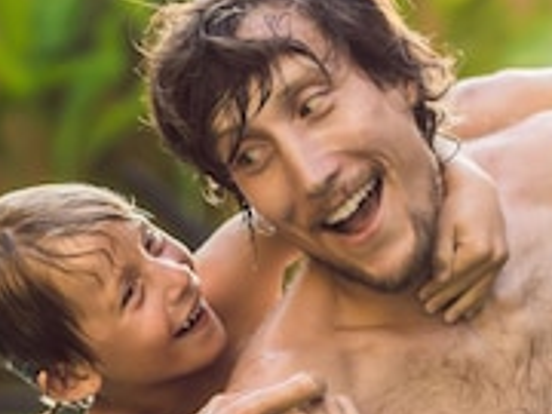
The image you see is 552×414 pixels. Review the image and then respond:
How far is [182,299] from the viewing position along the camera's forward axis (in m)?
3.29

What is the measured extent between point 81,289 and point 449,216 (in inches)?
16.4

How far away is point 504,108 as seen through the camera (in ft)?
12.0

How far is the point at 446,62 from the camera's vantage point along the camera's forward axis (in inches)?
131

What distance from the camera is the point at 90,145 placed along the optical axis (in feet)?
32.9

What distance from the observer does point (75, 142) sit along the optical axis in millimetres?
10035

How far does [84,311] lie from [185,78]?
0.30m

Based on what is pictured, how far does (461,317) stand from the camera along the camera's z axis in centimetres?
327

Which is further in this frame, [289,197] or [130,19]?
[130,19]

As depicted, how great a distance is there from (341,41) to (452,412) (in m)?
0.45

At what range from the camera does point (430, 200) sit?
3092mm

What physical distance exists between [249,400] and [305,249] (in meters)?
0.23

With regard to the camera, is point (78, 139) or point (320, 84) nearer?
point (320, 84)

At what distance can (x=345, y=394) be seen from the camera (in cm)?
324

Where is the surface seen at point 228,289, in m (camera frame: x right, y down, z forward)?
(-0.06, 0.10, 3.52)

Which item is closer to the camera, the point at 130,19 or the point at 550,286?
the point at 550,286

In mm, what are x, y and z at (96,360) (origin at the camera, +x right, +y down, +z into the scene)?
(-201, 172, 3311)

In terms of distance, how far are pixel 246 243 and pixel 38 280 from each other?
15.6 inches

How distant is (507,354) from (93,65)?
6.69 metres

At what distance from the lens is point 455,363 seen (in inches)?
128

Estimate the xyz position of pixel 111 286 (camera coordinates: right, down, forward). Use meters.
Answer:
(-0.18, 0.09, 3.23)
